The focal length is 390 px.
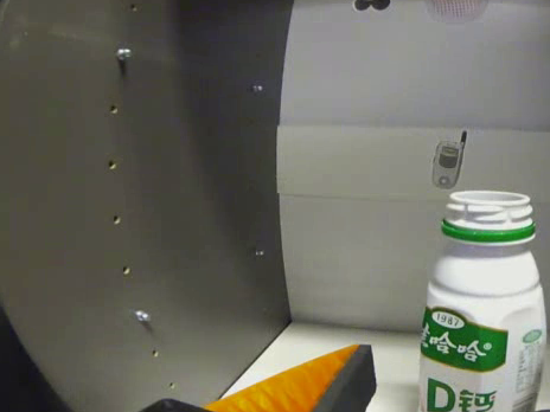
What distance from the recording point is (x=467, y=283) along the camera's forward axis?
12.3 cm

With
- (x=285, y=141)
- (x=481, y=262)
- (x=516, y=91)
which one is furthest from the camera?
(x=285, y=141)

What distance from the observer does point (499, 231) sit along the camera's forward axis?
11.7cm

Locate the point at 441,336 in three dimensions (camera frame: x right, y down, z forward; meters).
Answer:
(0.060, 0.061, 0.133)

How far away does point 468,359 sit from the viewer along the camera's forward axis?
0.407 ft

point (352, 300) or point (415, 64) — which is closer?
point (415, 64)

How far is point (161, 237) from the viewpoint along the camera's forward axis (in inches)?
9.57

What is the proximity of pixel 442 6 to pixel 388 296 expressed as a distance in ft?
1.078

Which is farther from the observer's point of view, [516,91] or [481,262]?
[516,91]

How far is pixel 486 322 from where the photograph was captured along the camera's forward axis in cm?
11.7

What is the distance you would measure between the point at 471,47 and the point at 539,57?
0.220ft

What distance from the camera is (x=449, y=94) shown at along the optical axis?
29.7cm

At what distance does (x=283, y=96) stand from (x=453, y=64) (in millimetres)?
169

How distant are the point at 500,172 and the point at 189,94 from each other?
0.880ft

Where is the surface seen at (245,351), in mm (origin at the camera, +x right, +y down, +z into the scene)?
(-40, 148, 333)

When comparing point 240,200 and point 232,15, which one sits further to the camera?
point 240,200

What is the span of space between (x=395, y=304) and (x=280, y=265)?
0.126 metres

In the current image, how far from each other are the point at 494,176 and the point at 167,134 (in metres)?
0.270

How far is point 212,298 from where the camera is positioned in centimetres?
29.4

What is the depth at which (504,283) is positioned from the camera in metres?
0.116

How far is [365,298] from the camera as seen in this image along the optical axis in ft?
1.210

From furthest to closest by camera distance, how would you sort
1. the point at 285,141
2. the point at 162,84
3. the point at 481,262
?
1. the point at 285,141
2. the point at 162,84
3. the point at 481,262

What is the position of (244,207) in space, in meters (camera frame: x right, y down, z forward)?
(-0.027, 0.002, 0.337)
